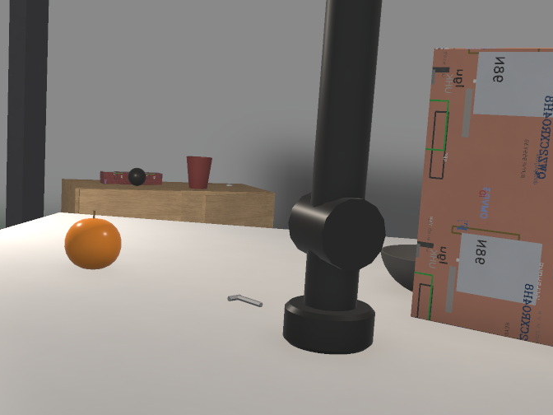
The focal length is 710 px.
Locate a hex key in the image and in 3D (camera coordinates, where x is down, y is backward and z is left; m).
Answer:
(244, 300), at (0.101, -0.777, 0.035)

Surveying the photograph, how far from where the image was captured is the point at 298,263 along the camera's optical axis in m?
1.026

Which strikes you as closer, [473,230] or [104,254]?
[473,230]

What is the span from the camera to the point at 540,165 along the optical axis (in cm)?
67.7

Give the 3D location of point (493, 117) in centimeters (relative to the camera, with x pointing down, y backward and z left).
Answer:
(-8.9, -69.9, -21.4)

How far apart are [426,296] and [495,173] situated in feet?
0.485

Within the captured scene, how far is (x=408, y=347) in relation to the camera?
649 mm

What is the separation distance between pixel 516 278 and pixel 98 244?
48.4 cm

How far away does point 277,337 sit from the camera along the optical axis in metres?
0.658

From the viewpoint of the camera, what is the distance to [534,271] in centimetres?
68.6

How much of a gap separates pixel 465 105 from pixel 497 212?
11.2cm

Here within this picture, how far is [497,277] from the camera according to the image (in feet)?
2.317

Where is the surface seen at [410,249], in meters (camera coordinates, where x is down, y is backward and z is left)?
(0.056, -0.951, -0.179)

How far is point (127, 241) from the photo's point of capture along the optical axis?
111.5cm

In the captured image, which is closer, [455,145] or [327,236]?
[327,236]

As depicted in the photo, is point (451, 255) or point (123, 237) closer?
point (451, 255)

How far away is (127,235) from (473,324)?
635 millimetres

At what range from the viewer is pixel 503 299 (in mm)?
704
